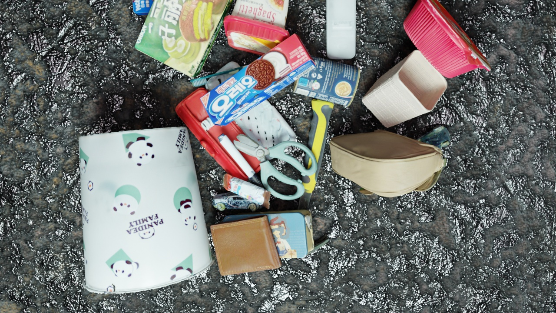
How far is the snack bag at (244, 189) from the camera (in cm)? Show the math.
Endpoints: (223, 179), (269, 200)
True span ≈ 9.6 cm
Apparent span = √((269 - 223)² + (200 - 179)²) = 51 px
Focal length ≈ 400 px
Depth = focal length · true span / apparent span = 400 · 9.6 / 51 = 75.3 cm
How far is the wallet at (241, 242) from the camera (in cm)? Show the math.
Endpoints: (215, 252), (274, 241)
True span ≈ 11.3 cm
Apparent span = √((274 - 215)² + (252 - 241)²) = 60 px
Depth = focal length · true span / apparent span = 400 · 11.3 / 60 = 75.3 cm
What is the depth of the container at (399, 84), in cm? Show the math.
Endpoints: (378, 120), (435, 68)
True span ≈ 14.1 cm
Apparent span = √((435 - 378)² + (120 - 68)²) = 77 px
Depth = focal length · true span / apparent span = 400 · 14.1 / 77 = 73.2 cm
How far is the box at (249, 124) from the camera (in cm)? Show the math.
Endpoints: (181, 101), (256, 180)
True span ≈ 21.4 cm
Apparent span = √((256 - 181)² + (180 - 101)²) = 109 px
Depth = focal length · true span / apparent span = 400 · 21.4 / 109 = 78.5 cm
